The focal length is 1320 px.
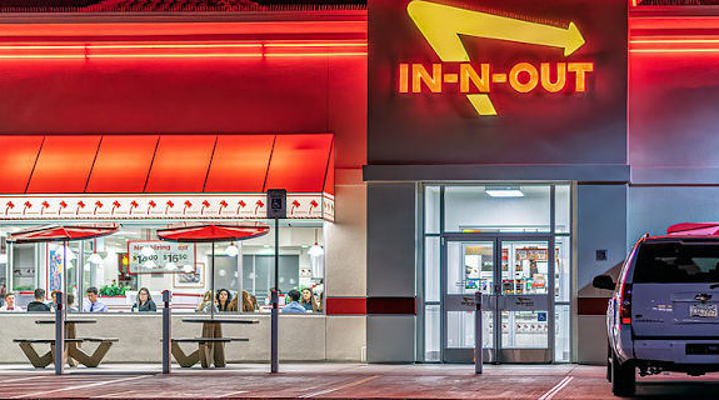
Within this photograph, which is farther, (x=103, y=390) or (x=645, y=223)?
(x=645, y=223)

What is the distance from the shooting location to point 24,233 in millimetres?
23787

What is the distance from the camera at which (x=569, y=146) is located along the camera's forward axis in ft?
77.5

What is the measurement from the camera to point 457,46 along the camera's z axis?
23.7 meters

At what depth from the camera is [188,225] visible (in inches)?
956

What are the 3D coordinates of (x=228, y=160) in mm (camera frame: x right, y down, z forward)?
(-2434, -730, 24437)

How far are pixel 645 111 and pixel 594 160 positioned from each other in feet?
6.08

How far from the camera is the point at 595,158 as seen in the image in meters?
23.5

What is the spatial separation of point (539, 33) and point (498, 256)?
4089mm

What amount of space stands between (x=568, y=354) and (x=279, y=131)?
6717 mm

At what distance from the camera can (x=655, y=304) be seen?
53.8ft

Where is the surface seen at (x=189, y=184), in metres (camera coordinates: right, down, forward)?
(-3.12, -0.29, 24.16)

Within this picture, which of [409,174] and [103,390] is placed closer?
[103,390]

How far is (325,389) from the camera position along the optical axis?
1818 centimetres

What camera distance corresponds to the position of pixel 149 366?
23815mm

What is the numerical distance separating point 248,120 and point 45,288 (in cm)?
515

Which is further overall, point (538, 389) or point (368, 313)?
point (368, 313)

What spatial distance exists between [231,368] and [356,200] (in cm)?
395

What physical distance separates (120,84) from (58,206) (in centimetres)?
278

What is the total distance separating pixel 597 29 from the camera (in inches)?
929

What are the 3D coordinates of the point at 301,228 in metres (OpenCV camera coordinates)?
(-1.08, 0.53, 24.82)
